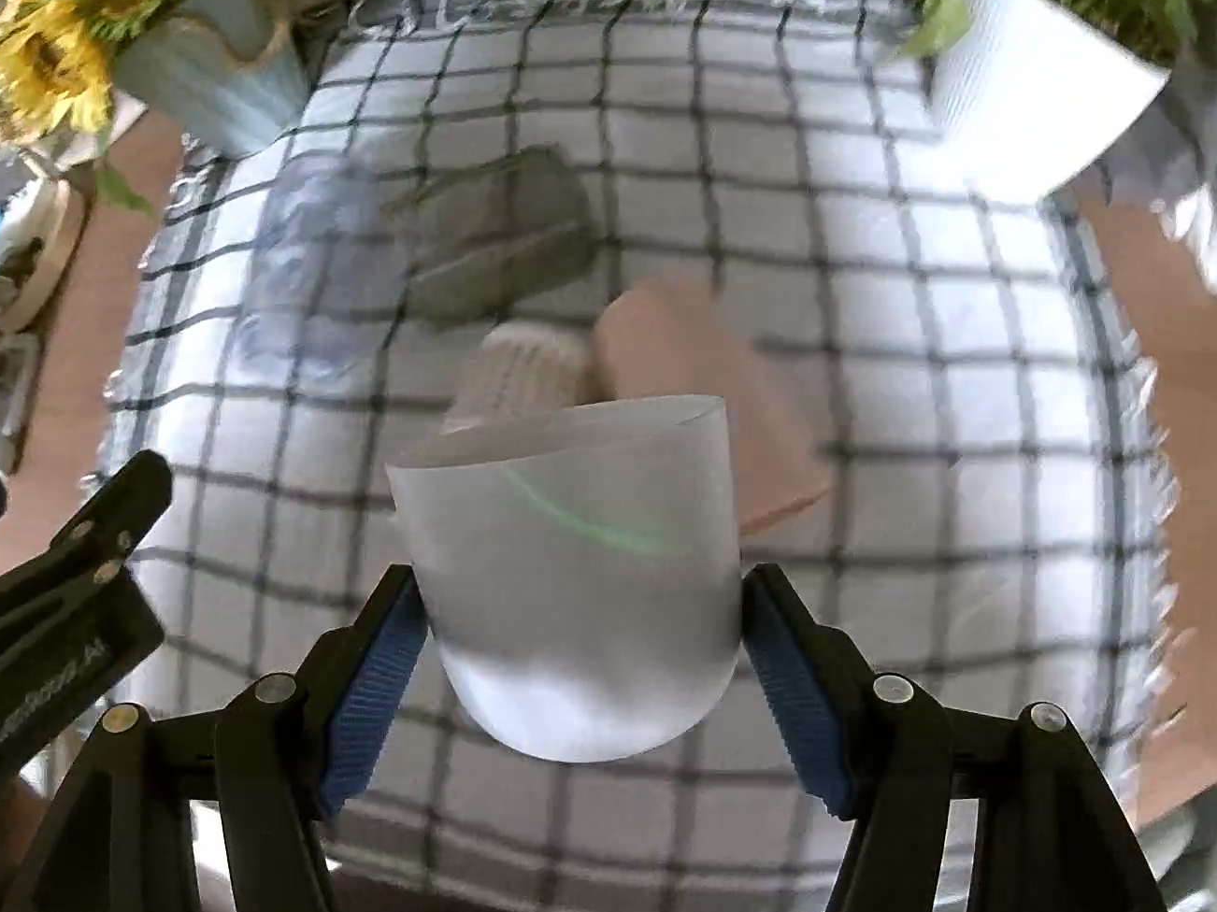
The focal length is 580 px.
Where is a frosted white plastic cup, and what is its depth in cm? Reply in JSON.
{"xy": [571, 543], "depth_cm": 8.4}
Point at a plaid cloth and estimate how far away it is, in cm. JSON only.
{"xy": [737, 121], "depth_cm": 31.3}
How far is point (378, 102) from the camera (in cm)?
35.7
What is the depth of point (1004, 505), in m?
0.235
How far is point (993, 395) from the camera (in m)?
0.250
